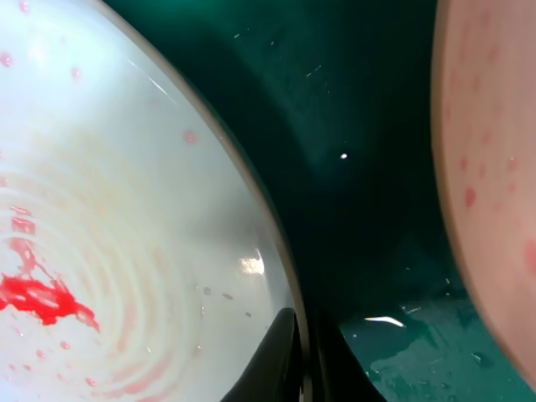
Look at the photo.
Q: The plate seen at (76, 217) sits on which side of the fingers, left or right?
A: My answer: left.
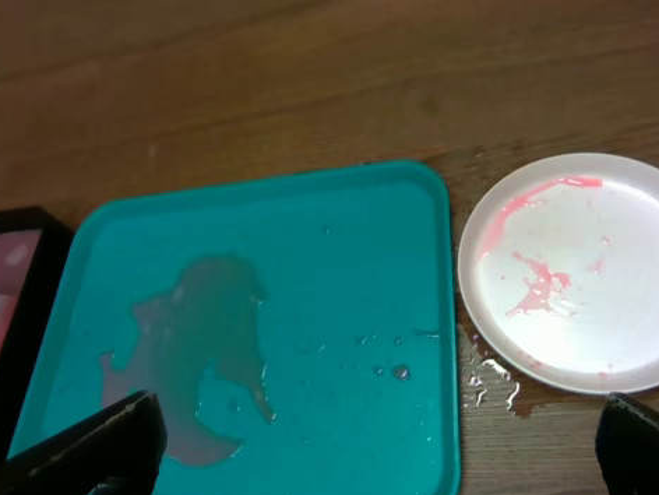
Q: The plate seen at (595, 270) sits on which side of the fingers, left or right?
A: My answer: right.
